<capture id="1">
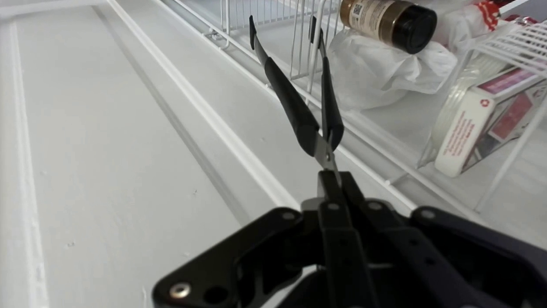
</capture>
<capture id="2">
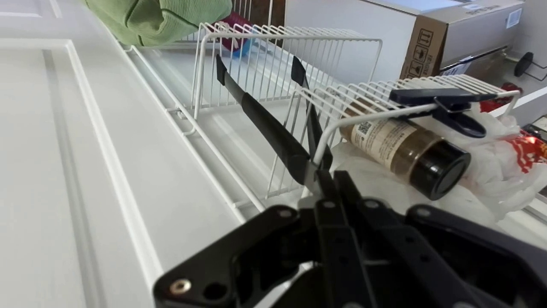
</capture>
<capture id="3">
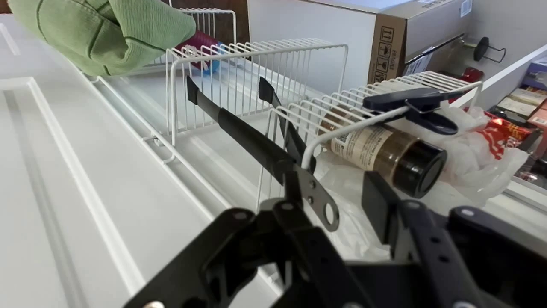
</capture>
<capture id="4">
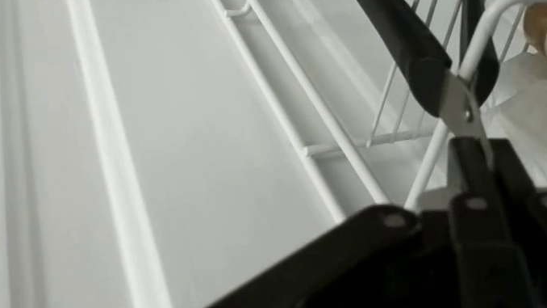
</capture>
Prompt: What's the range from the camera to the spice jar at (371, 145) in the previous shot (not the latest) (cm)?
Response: approximately 25.7 cm

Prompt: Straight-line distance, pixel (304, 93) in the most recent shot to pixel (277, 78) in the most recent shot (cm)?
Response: approximately 1.9 cm

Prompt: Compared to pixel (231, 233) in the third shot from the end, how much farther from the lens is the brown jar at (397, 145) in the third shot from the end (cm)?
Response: approximately 14.0 cm

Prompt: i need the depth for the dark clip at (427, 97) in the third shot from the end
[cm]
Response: approximately 24.5 cm

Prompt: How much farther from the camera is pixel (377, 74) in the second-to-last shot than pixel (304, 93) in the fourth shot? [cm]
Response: 80.6 cm

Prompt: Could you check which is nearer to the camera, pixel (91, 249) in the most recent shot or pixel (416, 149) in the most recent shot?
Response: pixel (91, 249) in the most recent shot

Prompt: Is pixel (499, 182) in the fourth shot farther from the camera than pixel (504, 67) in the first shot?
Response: no

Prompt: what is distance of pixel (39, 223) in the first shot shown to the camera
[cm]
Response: approximately 25.3 cm

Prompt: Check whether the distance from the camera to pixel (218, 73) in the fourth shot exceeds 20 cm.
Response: yes

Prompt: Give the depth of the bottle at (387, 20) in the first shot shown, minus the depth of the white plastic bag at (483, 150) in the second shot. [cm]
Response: 6.0 cm

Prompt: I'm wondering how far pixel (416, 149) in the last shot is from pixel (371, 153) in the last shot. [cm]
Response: approximately 2.6 cm

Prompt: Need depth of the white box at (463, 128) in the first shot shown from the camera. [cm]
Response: approximately 20.5 cm

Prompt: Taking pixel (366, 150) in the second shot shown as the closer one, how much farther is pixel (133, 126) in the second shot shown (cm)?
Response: approximately 9.7 cm

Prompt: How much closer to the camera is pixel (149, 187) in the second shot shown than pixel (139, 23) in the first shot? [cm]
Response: 28.1 cm

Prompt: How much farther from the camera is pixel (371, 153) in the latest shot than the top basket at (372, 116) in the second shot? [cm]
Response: 8.6 cm

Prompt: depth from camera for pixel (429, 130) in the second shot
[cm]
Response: approximately 24.6 cm

